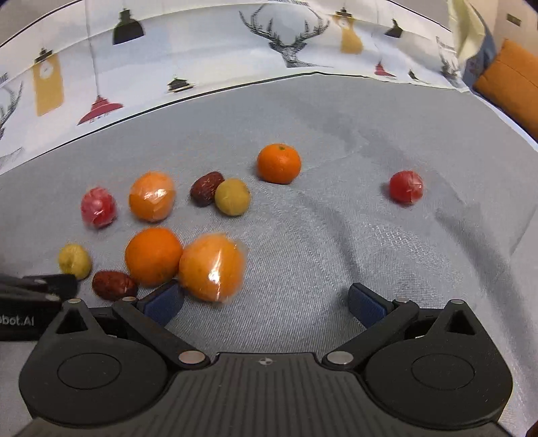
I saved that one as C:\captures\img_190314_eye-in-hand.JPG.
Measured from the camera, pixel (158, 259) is 5.3 inches away.
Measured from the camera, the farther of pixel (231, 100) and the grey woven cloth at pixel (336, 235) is pixel (231, 100).
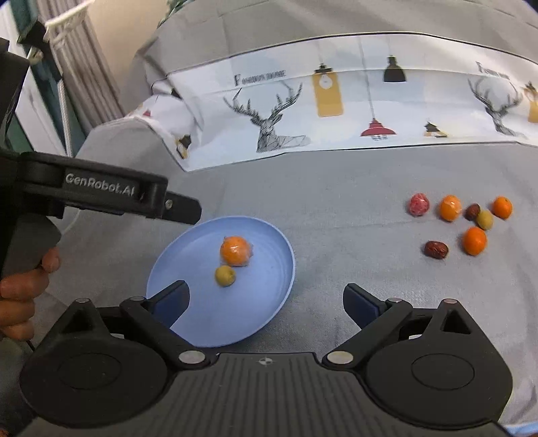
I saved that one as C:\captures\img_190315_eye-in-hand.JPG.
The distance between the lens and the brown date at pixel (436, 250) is 10.1 inches.
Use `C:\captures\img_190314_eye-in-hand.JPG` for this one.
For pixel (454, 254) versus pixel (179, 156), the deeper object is pixel (179, 156).
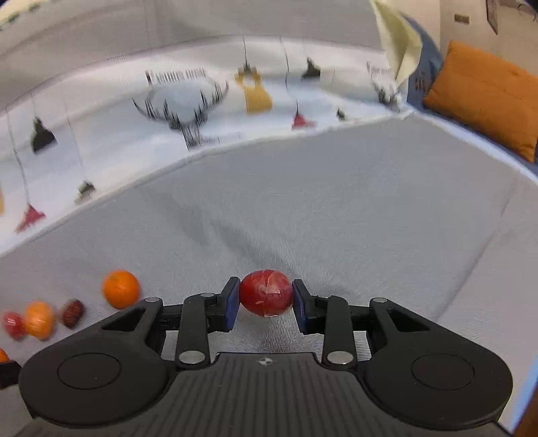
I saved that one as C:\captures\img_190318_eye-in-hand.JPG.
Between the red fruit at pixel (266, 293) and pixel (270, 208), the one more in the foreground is the red fruit at pixel (266, 293).
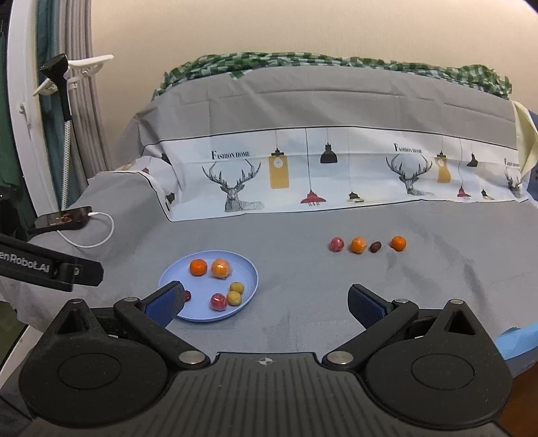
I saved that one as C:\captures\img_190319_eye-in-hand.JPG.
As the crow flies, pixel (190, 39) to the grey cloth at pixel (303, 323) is 42.3 inches.
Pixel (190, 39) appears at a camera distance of 31.1 inches.
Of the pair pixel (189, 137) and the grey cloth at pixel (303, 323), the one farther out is pixel (189, 137).
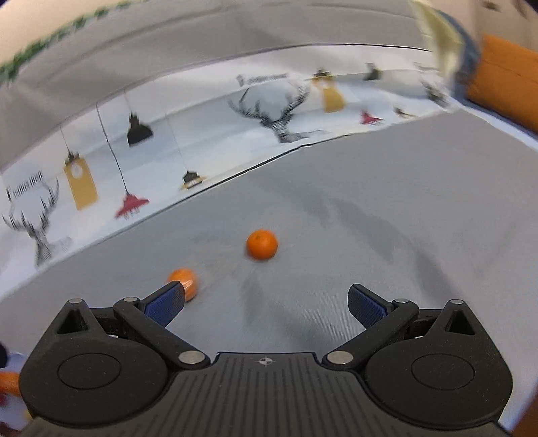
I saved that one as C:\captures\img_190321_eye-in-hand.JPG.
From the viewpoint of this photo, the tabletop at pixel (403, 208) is 12.4 inches away.
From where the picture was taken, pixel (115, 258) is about 13.7 inches away.
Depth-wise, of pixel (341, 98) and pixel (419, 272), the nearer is pixel (419, 272).
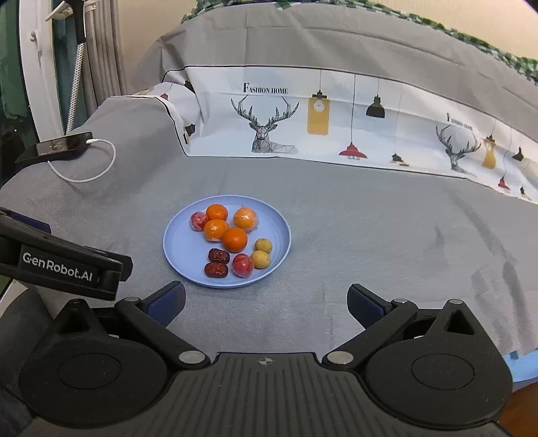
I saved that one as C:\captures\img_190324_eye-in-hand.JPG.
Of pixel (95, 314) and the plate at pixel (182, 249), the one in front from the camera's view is pixel (95, 314).
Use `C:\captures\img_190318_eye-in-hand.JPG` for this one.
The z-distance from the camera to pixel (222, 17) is 15.3 inches.
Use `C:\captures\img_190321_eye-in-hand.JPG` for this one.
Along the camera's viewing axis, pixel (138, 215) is 16.9 inches out.
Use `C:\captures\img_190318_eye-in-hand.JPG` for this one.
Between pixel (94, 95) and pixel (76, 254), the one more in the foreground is pixel (76, 254).
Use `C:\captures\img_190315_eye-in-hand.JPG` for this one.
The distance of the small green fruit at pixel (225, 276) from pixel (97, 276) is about 8.4 inches.
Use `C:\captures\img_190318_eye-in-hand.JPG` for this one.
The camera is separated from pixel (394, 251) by 9.0 inches.
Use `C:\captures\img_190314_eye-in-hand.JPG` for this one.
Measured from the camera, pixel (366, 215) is 7.1 inches away.
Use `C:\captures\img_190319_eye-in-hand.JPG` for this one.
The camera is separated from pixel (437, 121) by 27.6 inches.
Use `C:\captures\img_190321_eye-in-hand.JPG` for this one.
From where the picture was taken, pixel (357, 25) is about 19.6 inches away.
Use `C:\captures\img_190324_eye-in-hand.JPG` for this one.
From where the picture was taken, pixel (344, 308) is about 12.3 inches away.
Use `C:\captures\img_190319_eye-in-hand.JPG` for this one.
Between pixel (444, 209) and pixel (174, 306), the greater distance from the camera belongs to pixel (444, 209).
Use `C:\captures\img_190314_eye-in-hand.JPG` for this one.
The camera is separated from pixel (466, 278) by 5.5 inches.
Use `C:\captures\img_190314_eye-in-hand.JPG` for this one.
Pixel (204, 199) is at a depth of 7.3 inches.
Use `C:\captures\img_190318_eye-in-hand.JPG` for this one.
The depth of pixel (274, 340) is 6.6 inches.
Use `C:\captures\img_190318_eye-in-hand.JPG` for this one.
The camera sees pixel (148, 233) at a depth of 10.7 inches.
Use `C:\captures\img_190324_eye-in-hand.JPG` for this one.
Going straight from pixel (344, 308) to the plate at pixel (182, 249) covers 10.1 inches.
